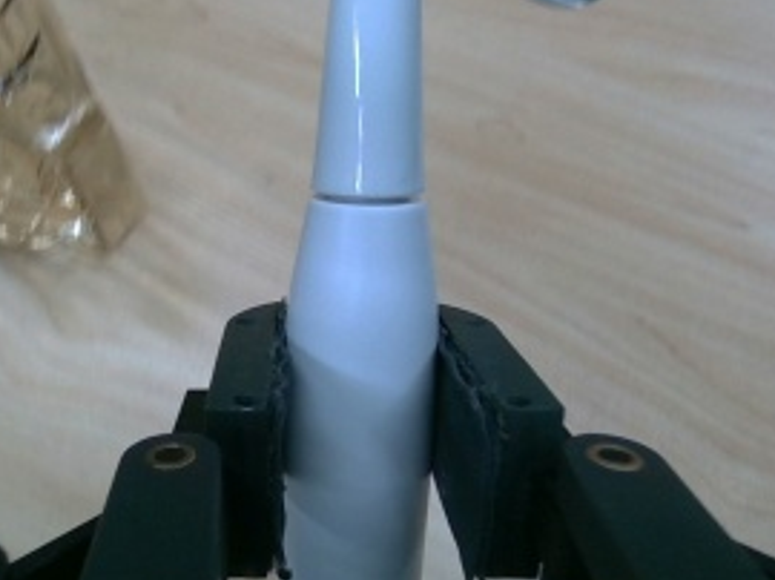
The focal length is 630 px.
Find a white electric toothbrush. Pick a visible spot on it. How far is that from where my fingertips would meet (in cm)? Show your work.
Where the fingertips would meet: at (349, 351), depth ≈ 11.2 cm
White electric toothbrush: at (363, 294), depth ≈ 8.5 cm
Forward = object depth - fingertip depth = 8.5 - 11.2 = -2.7 cm
Right of the fingertips ≈ 0.0 cm
Down from the fingertips ≈ -0.9 cm
Distance = √(forward² + right² + down²) = √((-2.7)² + 0.0² + (-0.9)²) = 2.8 cm
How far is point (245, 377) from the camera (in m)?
0.081
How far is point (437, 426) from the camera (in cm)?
9.5
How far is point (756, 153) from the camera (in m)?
0.251
